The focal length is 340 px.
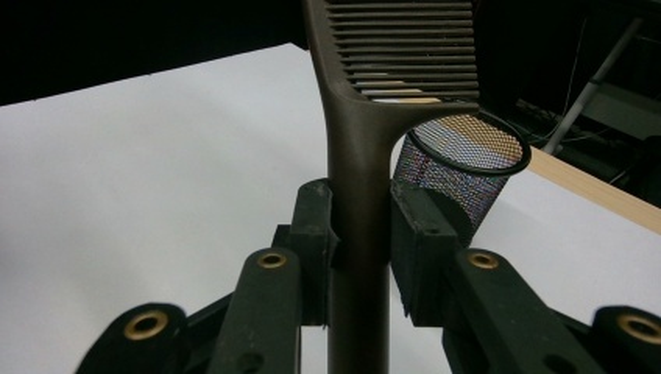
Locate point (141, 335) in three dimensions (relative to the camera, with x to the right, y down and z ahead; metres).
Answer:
(-0.030, 0.023, 0.053)

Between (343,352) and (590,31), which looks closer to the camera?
(343,352)

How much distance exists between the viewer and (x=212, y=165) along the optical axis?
1.090 ft

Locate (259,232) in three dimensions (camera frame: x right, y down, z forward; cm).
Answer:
(-5.8, 3.8, 27.9)

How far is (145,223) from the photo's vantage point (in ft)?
0.892

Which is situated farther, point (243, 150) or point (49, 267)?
point (243, 150)

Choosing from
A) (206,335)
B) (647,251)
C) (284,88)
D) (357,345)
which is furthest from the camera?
(284,88)

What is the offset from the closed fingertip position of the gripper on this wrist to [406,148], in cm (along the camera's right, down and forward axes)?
(4.7, -3.4, 13.7)

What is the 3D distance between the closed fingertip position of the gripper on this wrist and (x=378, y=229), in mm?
29

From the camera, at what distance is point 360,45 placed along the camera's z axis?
85 mm

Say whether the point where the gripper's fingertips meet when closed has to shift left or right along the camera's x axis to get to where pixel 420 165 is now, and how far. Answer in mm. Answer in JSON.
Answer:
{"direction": "right", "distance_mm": 53}

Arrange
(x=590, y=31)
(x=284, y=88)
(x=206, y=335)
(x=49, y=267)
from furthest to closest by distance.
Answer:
(x=590, y=31)
(x=284, y=88)
(x=49, y=267)
(x=206, y=335)

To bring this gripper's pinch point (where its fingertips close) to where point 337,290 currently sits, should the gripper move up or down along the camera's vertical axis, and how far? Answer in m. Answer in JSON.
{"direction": "down", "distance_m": 0.020}

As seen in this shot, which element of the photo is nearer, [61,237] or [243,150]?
[61,237]

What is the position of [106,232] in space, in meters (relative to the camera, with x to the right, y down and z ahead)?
(-0.173, 0.036, 0.261)

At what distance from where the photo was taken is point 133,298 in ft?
0.740

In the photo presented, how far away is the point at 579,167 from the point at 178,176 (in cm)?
184.8

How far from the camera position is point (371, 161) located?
0.081 meters

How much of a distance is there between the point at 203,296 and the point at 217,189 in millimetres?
107

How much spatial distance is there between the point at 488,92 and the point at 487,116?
1707 millimetres

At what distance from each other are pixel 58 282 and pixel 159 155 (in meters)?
0.145

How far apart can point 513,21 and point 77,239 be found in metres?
1.789

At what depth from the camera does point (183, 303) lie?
228 mm

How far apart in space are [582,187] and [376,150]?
0.446 meters

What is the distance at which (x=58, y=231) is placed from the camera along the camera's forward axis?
0.257 meters

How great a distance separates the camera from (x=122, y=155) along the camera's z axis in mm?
327

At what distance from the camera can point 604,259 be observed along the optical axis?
300 millimetres
